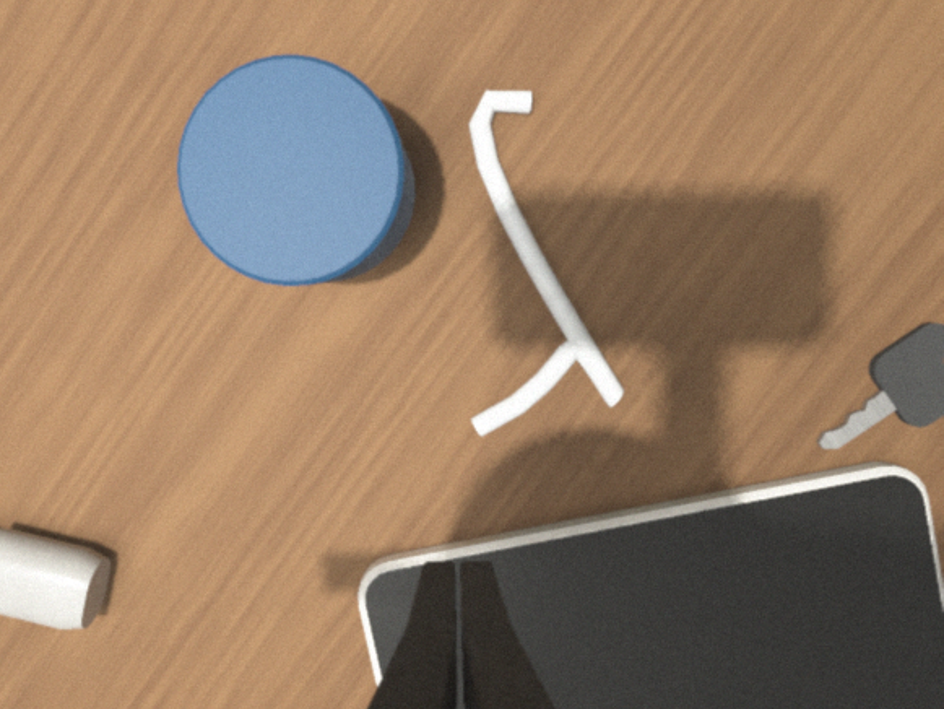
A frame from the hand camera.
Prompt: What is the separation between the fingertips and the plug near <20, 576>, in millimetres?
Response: Approximately 128 millimetres.

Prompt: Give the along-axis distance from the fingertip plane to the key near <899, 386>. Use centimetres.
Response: 5 centimetres more.

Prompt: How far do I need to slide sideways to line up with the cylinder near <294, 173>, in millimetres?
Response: Close to 36 millimetres left.

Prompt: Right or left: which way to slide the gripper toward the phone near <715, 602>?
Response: The phone near <715, 602>? right.

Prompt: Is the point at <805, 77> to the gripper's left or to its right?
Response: Right, as far as I can tell.

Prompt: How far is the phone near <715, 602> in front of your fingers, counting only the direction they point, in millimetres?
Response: It's 47 millimetres.

